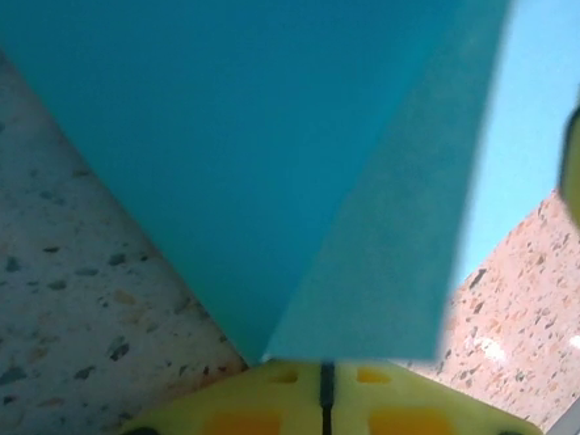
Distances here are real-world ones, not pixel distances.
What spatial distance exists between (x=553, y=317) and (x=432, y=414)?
0.306 feet

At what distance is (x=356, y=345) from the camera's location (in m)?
0.075

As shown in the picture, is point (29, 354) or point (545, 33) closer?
point (29, 354)

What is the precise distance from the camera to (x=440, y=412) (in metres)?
0.069

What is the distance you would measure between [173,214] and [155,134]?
11 millimetres

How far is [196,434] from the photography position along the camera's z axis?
0.066 metres

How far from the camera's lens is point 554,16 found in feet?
0.301

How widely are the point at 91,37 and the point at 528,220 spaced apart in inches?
4.04

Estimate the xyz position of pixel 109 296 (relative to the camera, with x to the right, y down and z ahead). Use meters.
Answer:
(-0.023, 0.010, 0.068)

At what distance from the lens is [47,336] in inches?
2.57

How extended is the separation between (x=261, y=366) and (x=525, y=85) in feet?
0.232

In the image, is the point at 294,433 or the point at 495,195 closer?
the point at 294,433

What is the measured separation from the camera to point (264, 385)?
76 millimetres

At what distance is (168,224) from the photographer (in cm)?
6.3

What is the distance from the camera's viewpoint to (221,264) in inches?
2.54

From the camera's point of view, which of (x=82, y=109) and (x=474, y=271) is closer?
(x=82, y=109)

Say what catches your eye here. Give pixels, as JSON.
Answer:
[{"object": "sheet", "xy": [386, 269]}]

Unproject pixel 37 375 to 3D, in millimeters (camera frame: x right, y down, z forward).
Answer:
(-32, 20, 67)
